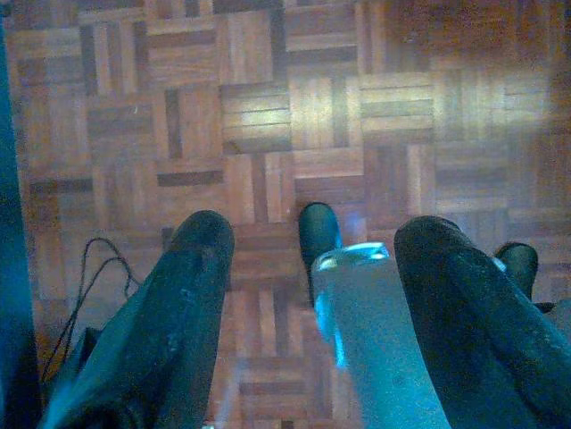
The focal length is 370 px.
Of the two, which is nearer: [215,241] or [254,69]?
[215,241]

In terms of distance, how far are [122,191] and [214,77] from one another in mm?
278

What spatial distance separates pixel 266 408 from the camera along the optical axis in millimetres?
706

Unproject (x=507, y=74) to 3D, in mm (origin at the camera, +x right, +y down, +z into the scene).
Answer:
(379, -249, 617)

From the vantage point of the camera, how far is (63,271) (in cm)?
71.0

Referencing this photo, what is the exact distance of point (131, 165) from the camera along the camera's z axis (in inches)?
26.96

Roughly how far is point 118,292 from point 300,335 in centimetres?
36.4

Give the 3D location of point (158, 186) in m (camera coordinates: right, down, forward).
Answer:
(-0.246, -0.061, 0.685)

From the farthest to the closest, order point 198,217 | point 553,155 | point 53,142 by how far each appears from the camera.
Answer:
point 53,142 > point 553,155 > point 198,217

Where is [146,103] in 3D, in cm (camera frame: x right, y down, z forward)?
(-26.4, -21.6, 67.3)

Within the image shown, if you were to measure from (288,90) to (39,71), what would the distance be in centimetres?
47.7

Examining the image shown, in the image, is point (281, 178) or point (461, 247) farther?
point (281, 178)

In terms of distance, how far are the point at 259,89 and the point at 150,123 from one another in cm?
21.5

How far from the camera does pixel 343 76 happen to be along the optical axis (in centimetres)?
64.3

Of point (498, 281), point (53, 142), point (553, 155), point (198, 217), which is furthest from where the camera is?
point (53, 142)

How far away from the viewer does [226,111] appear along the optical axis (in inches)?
26.10

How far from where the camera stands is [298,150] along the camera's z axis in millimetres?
660

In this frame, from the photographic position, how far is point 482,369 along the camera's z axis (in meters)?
0.061

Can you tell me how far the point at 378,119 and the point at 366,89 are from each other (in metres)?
0.057

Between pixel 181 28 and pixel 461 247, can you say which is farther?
pixel 181 28

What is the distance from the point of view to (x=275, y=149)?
663 mm

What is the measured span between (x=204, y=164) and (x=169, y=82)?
0.542ft

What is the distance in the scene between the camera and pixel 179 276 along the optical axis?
0.220 feet
